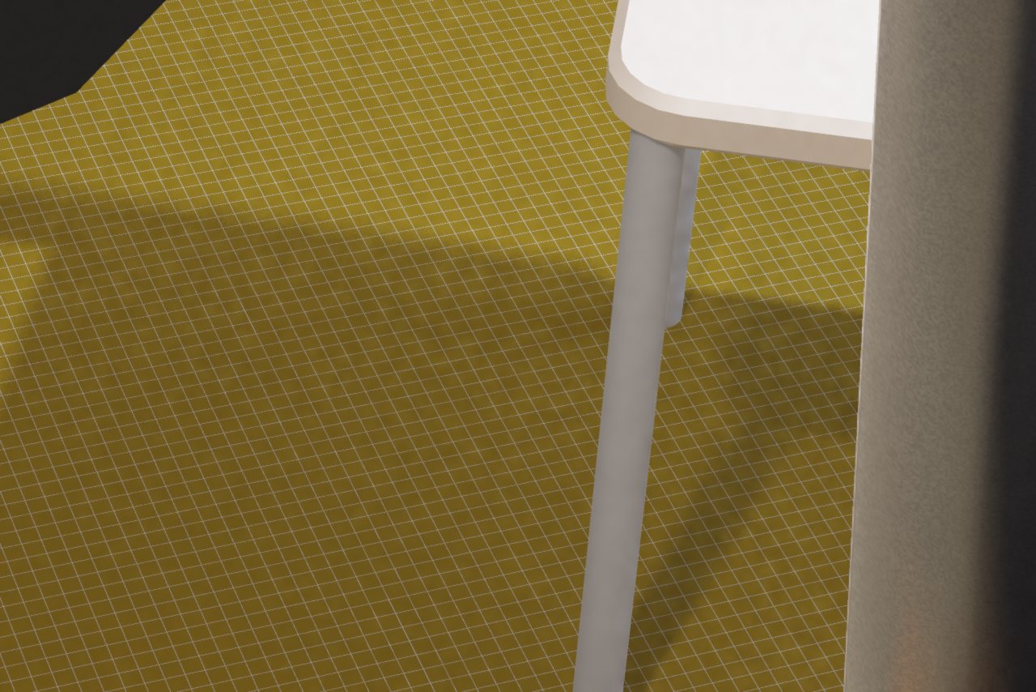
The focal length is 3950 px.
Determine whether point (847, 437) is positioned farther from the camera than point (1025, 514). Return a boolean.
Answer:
True
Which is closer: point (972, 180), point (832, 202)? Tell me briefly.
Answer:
Depth-wise, of point (972, 180) and point (832, 202), the nearer is point (972, 180).
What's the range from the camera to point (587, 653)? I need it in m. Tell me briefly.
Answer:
Along the camera's viewing axis, point (587, 653) is 2.17 m out.
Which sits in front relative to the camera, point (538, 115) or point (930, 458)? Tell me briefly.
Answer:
Between point (538, 115) and point (930, 458), the one more in the foreground is point (930, 458).
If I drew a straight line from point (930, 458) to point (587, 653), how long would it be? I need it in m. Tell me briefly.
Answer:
Measured in 3D, the distance from point (930, 458) to point (587, 653) is 1.51 m.
